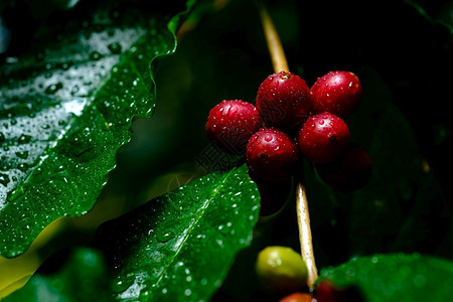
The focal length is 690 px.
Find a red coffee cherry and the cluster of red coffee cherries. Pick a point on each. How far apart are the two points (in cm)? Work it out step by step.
Red coffee cherry: pixel (347, 170), depth ~ 18.4 cm
Cluster of red coffee cherries: pixel (295, 128), depth ~ 18.9 cm
Difference across the image ~ 1.8 cm
Depth difference = 18.9 - 18.4 = 0.5 cm
Total distance = sqrt(difference across the image**2 + depth difference**2) = sqrt(1.8**2 + 0.5**2) = 1.9 cm
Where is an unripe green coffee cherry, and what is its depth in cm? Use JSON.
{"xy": [281, 270], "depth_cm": 15.3}
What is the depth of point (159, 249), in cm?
17.1
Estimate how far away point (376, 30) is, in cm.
23.3
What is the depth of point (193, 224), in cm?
17.3
